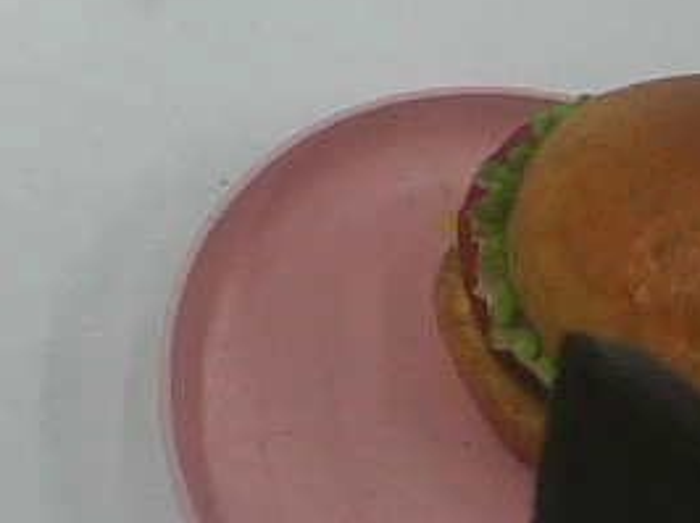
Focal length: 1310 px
How far apart, point to point, are point (259, 74) and the pink plate at pixel (325, 437)?
[1] 300 mm
[2] 144 mm
Answer: 2
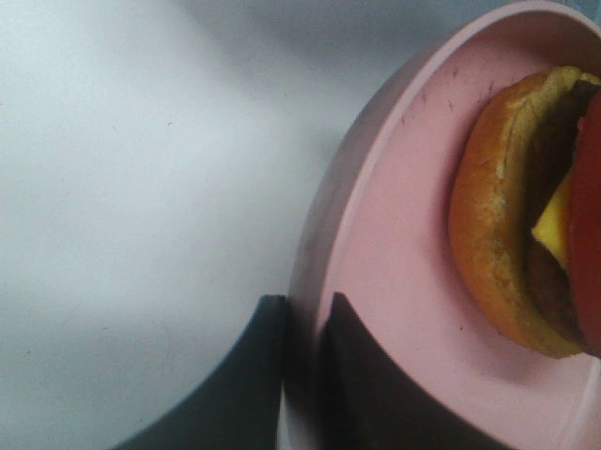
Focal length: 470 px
How far apart, point to point, are the plate at pixel (393, 244) and point (220, 37)?
[1] 154 mm
[2] 312 mm
Answer: 1
